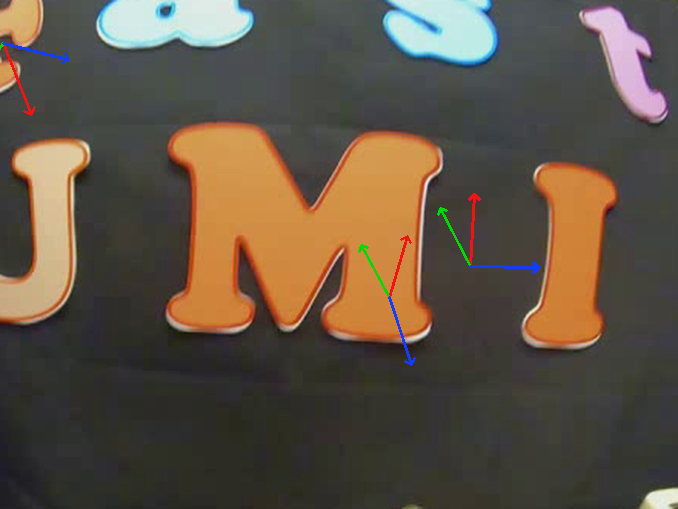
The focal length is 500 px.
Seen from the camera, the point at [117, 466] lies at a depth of 68 cm.
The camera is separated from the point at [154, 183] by 66 cm.
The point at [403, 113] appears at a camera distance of 67 cm.
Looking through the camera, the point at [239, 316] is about 67 cm away.
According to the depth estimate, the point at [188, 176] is 66 cm from the camera.
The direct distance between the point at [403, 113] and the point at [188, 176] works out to 32 cm.
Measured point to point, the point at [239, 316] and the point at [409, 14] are 59 cm apart.
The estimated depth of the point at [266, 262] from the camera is 66 cm.
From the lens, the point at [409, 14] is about 68 cm away.
